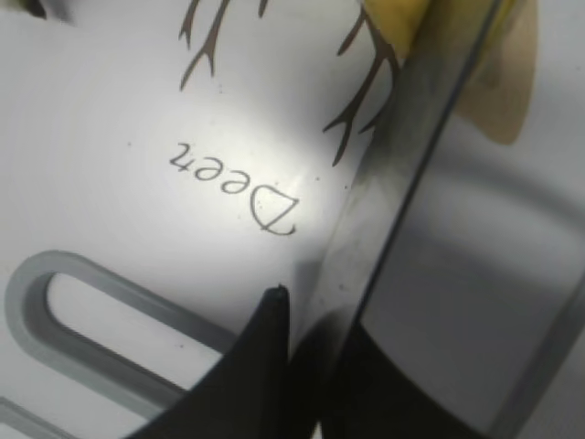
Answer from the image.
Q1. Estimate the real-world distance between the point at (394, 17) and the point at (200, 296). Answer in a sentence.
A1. The 3D distance between the point at (394, 17) and the point at (200, 296) comes to 10.6 cm.

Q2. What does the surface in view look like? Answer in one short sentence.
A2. It is a smooth, shiny white surface with printed drawings and grey lines.

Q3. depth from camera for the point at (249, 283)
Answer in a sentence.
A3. The point at (249, 283) lies at roughly 14.8 cm from the camera.

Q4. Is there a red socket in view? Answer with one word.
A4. No

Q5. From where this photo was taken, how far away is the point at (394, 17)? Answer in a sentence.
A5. Measured from the camera, the point at (394, 17) is 12.9 cm away.

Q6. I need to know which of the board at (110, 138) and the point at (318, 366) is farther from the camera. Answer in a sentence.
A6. Depth comparison of the board at (110, 138) and the point at (318, 366): the farther is the board at (110, 138).

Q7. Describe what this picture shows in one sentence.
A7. A dark, blurry gripper reaches across a glossy white surface printed with the word "Deer", brown antlers and thick grey lines, with something yellow near the top.

